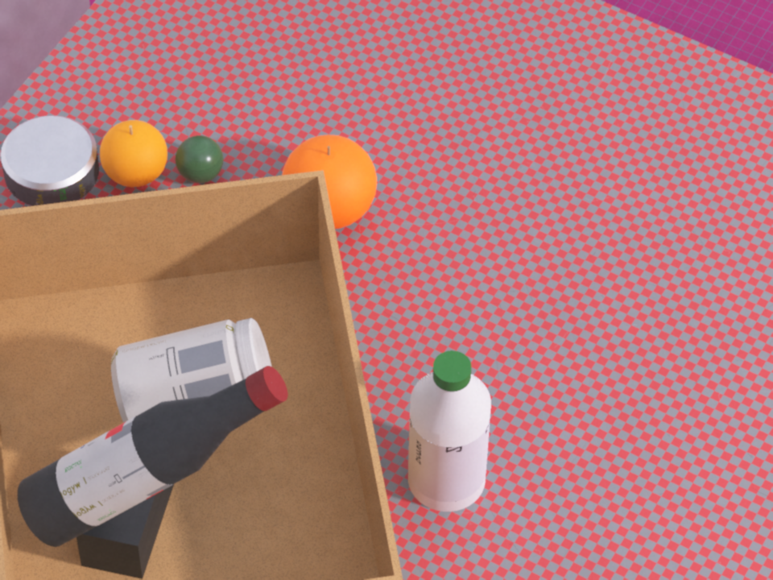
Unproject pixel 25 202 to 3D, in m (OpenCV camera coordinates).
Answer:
(-0.320, -0.078, 2.313)

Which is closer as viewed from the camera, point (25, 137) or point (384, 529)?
point (384, 529)

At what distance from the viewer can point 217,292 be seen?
7.418 ft

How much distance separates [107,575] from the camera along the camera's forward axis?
2095mm

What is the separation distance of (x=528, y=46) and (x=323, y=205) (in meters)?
0.358

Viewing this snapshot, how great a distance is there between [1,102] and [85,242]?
69.5 centimetres

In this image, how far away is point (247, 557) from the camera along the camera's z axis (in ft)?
6.910

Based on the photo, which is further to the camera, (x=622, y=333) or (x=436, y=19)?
(x=436, y=19)

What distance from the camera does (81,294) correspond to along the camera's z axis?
2259 mm

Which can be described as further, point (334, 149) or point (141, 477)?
point (334, 149)

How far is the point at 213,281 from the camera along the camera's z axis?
7.441 feet

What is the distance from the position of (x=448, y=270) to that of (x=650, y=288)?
0.177m

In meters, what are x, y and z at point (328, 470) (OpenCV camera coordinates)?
(-0.048, 0.149, 2.155)

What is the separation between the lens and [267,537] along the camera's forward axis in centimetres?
211.7

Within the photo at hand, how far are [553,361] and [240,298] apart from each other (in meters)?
0.276

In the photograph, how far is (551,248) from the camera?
2.296 metres

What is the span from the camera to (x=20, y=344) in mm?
2227
